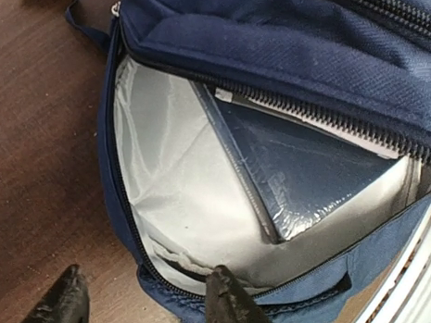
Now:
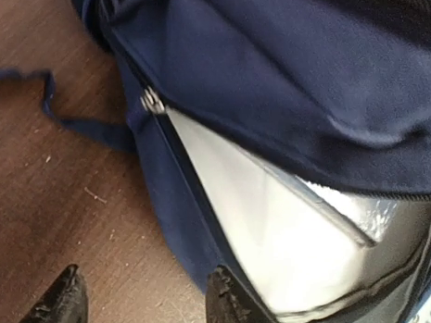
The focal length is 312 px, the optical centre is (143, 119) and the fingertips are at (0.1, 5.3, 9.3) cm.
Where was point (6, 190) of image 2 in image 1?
[51, 153]
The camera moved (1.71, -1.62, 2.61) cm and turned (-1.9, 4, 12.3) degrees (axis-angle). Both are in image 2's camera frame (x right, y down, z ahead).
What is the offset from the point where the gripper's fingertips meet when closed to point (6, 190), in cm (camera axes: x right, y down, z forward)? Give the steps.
Same point in image 1: (51, 153)
Lens distortion: too large to triangulate
Depth ≈ 21.3 cm
Right of the camera ≈ -10.1 cm
Down from the camera ≈ 5.3 cm
From the fingertips = (right, down, depth) - fingertips = (-10.1, 5.3, 21.3) - (0.1, 5.3, 9.3) = (-10.2, 0.0, 12.0) cm
Would the fingertips close on that exact spot? no
